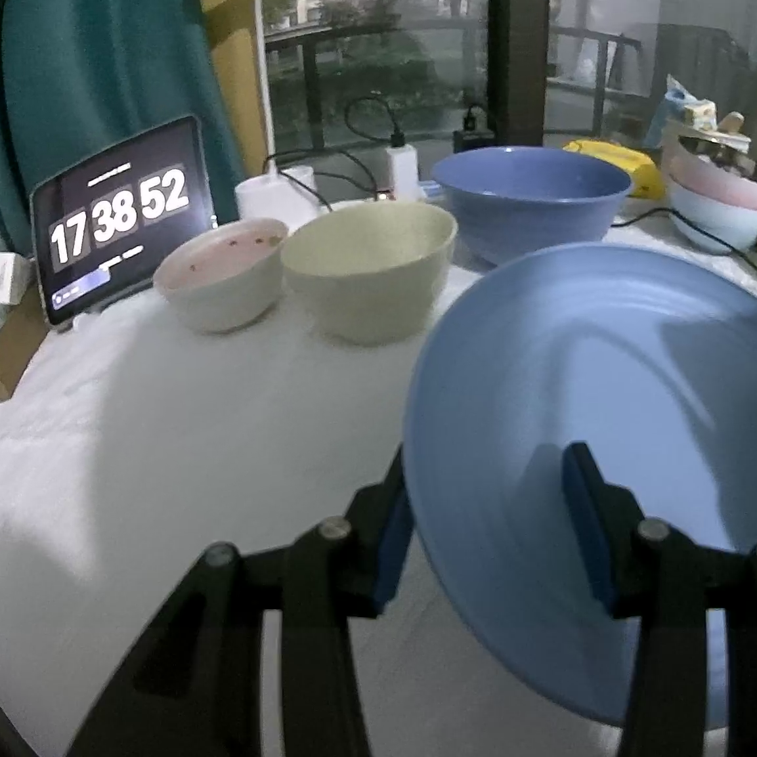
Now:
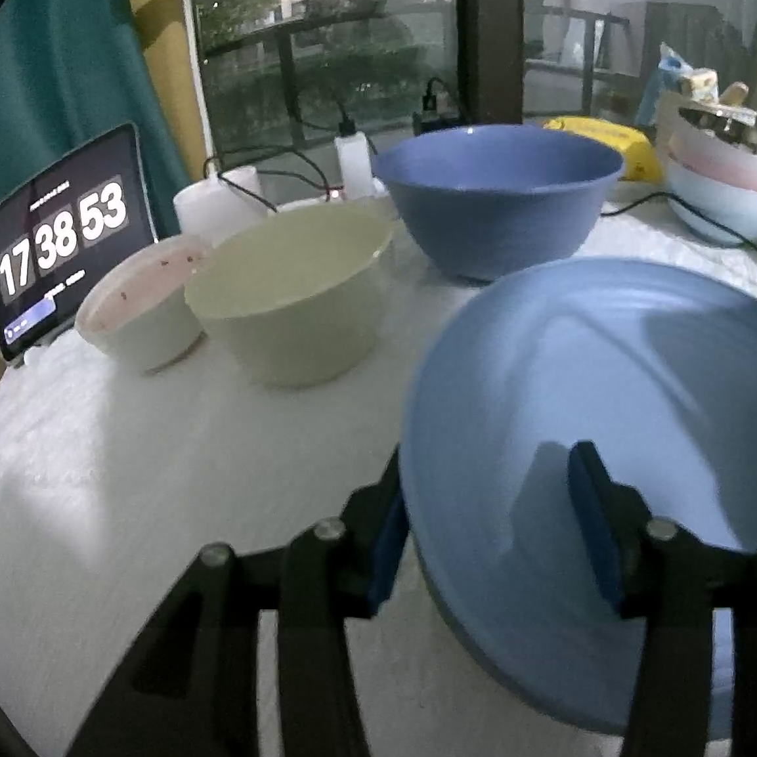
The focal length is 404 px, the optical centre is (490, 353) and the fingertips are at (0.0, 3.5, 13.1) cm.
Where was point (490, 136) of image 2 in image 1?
[524, 155]
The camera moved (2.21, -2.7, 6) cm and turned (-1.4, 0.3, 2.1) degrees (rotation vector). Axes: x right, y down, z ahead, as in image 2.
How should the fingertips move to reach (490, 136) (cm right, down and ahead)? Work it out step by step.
In image 1: (524, 155)
Lens distortion: too large to triangulate
Estimated depth ≈ 29.3 cm
Right of the camera ≈ 0.0 cm
Down from the camera ≈ -17.6 cm
From the fingertips = (right, down, depth) − fingertips = (0.0, -17.6, 29.3) − (0.0, 3.5, 13.1) = (0.0, -21.1, 16.2) cm
Between the fingers? no
